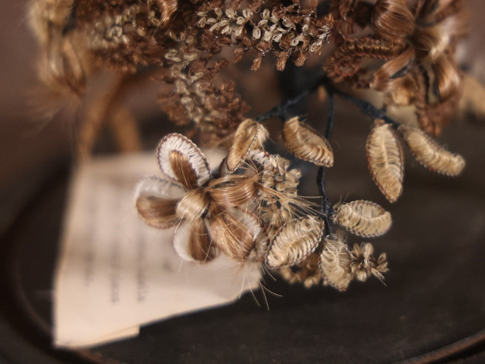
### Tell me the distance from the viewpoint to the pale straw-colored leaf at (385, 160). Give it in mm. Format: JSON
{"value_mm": 261}

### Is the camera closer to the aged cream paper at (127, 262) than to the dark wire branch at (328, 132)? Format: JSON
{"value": false}

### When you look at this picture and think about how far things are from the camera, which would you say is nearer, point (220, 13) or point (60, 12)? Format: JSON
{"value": "point (220, 13)"}

